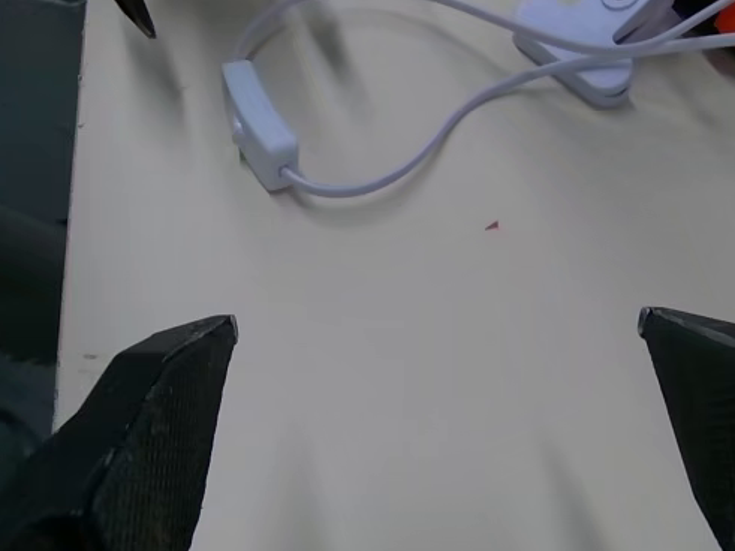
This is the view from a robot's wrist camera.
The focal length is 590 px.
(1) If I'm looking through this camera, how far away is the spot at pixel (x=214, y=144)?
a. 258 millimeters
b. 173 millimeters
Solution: a
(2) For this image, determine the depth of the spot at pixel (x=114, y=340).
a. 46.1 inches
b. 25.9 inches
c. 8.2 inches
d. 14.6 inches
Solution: c
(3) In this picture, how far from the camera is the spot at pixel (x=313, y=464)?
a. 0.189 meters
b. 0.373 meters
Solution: a
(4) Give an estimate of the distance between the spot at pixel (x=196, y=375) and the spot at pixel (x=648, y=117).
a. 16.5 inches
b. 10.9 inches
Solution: b
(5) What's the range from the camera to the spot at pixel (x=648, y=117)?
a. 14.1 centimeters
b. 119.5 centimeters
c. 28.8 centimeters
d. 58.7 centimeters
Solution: c
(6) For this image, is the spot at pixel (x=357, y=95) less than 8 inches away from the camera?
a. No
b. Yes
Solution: a
